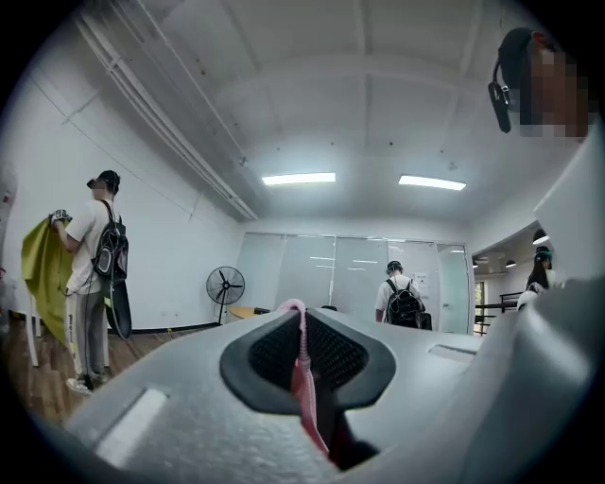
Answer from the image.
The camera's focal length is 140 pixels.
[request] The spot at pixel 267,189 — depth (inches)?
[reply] 143.1 in.
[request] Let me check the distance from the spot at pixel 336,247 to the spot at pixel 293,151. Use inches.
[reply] 85.7 in.
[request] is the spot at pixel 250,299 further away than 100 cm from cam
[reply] Yep.
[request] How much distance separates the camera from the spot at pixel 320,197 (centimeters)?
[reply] 343.6 cm.
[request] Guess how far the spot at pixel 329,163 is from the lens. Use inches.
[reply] 108.7 in.
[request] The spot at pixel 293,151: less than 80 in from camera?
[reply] Nope.
